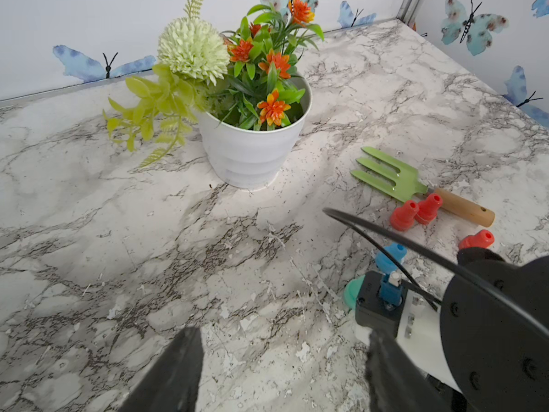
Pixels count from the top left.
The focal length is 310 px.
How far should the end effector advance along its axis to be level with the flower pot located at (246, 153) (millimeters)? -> around 226 mm
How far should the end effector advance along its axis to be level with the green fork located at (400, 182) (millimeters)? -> around 317 mm
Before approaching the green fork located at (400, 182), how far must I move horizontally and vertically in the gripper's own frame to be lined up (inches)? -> right 6.7 in, down 5.2 in
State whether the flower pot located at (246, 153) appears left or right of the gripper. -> left
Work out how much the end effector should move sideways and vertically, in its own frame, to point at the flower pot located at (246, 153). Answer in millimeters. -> left 34 mm, down 47 mm
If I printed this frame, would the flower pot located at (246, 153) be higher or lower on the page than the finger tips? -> higher
